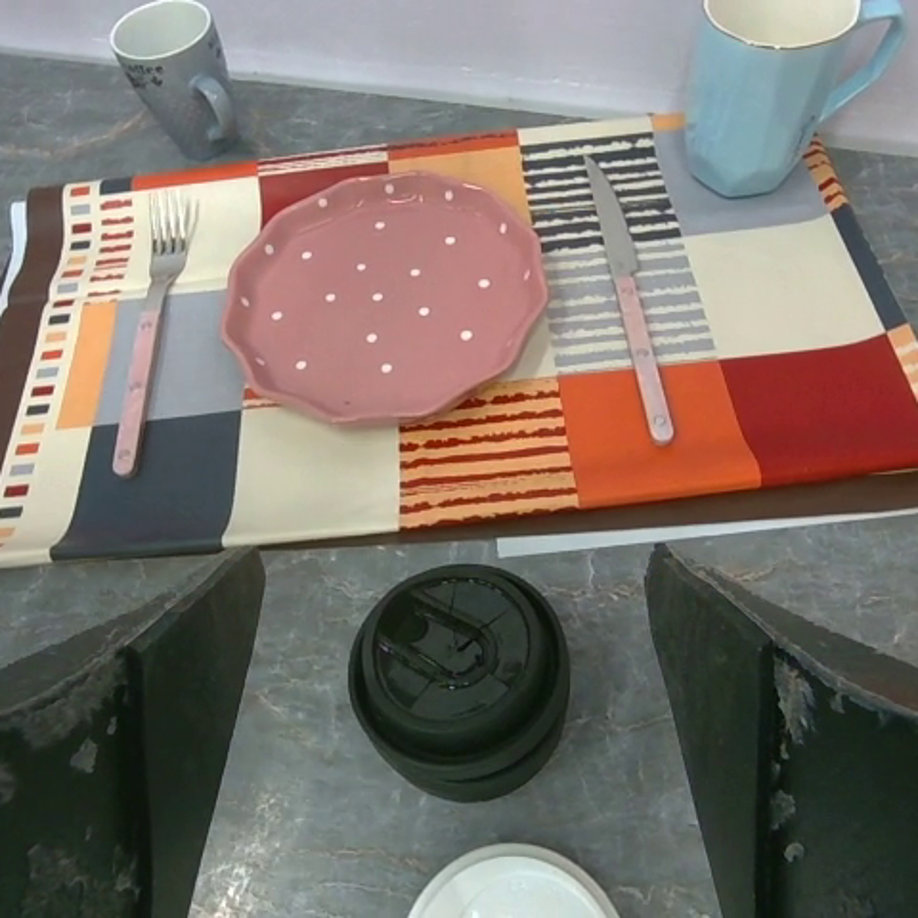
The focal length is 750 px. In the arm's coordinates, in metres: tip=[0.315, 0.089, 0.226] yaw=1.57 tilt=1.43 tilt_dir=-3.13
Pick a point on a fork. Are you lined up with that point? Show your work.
Fork: at (142, 354)
Spot straight below the gripper: (494, 729)
Error right in the image ≈ -0.210 m
Error up in the image ≈ 0.238 m
Image right, in the arm's axes = (cos(yaw), sin(yaw)) = (cos(1.57), sin(1.57)) = (0.001, 1.000)
Image up, in the arm's axes = (-sin(yaw), cos(yaw)) = (-1.000, 0.001)
Move = error right × image right + error up × image up = -0.210 × (0.001, 1.000) + 0.238 × (-1.000, 0.001) = (-0.238, -0.210) m
New position = tip + move = (0.315, 0.089) + (-0.238, -0.210) = (0.077, -0.121) m
Distance to move = √((-0.238)² + (-0.210)²) = 0.317 m
Lined up (within 0.02 m)? 0.317 ≥ 0.02, so no
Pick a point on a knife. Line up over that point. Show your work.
Knife: at (630, 316)
Spot straight below the gripper: (494, 729)
Error right in the image ≈ 0.085 m
Error up in the image ≈ 0.242 m
Image right, in the arm's axes = (cos(yaw), sin(yaw)) = (cos(1.57), sin(1.57)) = (0.001, 1.000)
Image up, in the arm's axes = (-sin(yaw), cos(yaw)) = (-1.000, 0.001)
Move = error right × image right + error up × image up = 0.085 × (0.001, 1.000) + 0.242 × (-1.000, 0.001) = (-0.242, 0.085) m
New position = tip + move = (0.315, 0.089) + (-0.242, 0.085) = (0.073, 0.174) m
Distance to move = √((-0.242)² + 0.085²) = 0.256 m
Lined up already (within 0.02 m)? 0.256 ≥ 0.02, so no
